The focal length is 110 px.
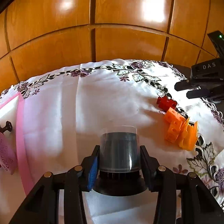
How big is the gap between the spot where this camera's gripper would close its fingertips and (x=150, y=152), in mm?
52

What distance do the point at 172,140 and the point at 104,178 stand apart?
0.407 ft

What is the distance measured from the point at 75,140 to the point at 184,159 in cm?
17.6

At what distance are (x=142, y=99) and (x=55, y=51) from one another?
393mm

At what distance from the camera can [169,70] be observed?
1.225 ft

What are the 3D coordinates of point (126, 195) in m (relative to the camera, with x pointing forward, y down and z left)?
(0.066, 0.067, -0.011)

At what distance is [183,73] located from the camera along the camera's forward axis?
0.38 meters

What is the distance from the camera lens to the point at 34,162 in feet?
0.38

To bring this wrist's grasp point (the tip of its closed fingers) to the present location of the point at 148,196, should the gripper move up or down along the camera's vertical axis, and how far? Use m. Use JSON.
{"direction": "down", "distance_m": 0.058}

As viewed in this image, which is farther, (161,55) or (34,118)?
(161,55)

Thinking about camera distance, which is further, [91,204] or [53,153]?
[53,153]

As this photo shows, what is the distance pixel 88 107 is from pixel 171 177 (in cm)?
18.1

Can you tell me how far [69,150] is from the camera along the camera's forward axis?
13.8 centimetres

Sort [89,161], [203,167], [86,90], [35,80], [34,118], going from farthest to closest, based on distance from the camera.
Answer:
[35,80] > [86,90] > [34,118] > [203,167] > [89,161]

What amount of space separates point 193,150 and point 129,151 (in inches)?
5.39

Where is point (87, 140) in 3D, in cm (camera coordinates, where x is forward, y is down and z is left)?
(15.2, 4.3, 3.7)

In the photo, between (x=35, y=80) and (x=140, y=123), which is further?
(x=35, y=80)

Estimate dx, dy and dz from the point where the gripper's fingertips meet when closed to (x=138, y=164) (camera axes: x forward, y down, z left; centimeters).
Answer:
(-3.9, 0.3, -1.5)

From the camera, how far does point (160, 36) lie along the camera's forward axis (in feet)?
1.31

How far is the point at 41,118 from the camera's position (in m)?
0.18

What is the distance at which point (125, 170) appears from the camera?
0.08 m

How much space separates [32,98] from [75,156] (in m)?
0.21

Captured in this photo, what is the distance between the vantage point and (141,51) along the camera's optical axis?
1.476 feet

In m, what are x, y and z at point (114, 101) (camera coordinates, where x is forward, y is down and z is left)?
(0.220, -0.022, -0.004)

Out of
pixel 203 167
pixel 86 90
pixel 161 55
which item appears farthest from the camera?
pixel 161 55

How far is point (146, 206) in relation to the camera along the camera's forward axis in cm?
8.4

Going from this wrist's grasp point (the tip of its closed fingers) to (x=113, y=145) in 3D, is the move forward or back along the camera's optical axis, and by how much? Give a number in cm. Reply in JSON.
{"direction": "back", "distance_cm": 3.3}
